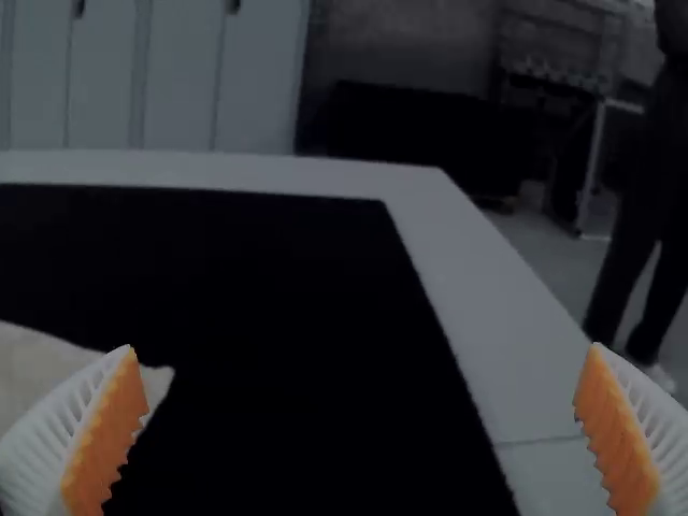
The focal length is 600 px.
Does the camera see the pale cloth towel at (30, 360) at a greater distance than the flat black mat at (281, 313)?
No.

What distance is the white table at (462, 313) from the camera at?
About 0.65 metres.

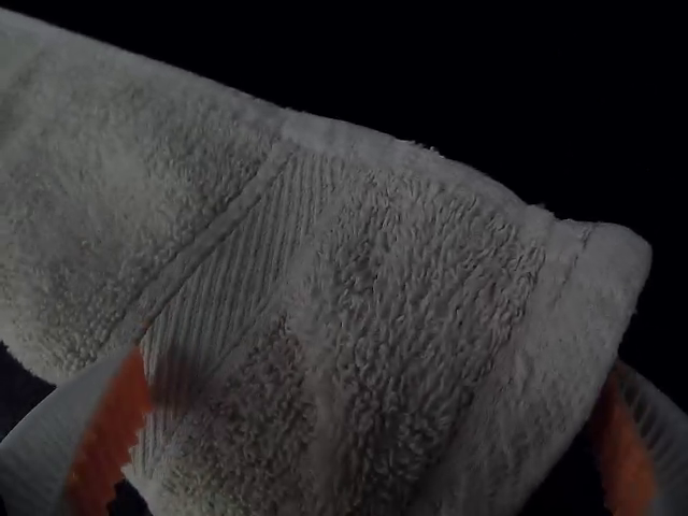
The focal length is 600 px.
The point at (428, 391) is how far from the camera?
About 0.10 metres.

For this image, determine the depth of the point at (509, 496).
About 0.09 metres.

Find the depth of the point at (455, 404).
About 0.10 metres.

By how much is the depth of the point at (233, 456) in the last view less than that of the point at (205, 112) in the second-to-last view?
3.18 metres.

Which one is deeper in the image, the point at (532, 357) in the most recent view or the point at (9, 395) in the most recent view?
The point at (9, 395) in the most recent view.

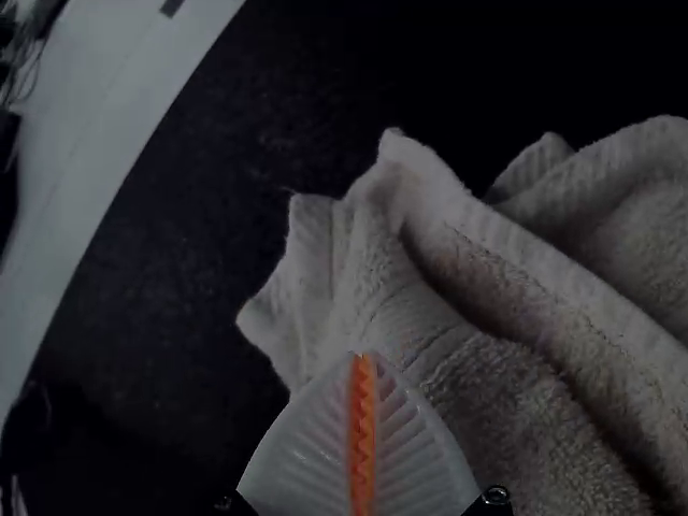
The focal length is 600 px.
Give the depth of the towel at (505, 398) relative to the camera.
About 0.15 metres.

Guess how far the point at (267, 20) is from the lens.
About 0.33 metres.

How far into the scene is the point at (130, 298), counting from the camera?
About 0.34 metres.

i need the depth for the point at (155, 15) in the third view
About 0.51 metres.

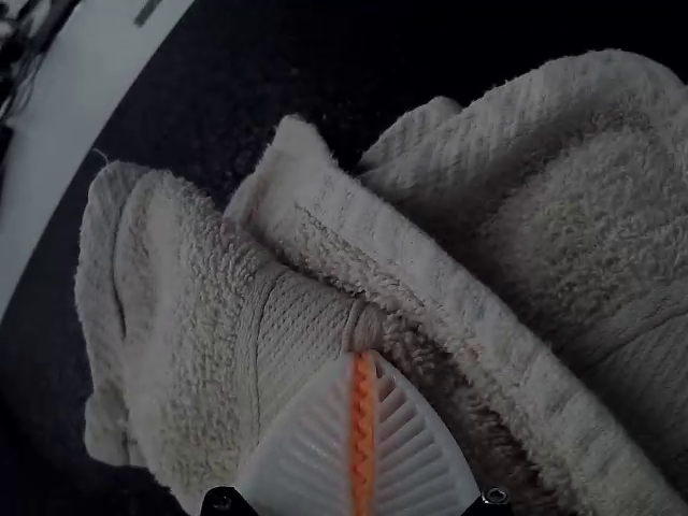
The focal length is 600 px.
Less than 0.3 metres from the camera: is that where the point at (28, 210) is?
No.

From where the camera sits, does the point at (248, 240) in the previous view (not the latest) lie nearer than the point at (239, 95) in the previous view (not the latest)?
Yes.

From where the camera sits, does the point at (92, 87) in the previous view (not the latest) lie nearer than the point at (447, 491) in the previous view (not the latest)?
No.

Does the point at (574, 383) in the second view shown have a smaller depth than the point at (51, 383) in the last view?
Yes.

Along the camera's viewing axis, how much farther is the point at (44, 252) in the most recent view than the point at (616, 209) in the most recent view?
About 0.24 metres.

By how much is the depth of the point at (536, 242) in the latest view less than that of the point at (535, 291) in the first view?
0.61 metres.

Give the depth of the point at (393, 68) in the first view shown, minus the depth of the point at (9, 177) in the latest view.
3.11 metres.

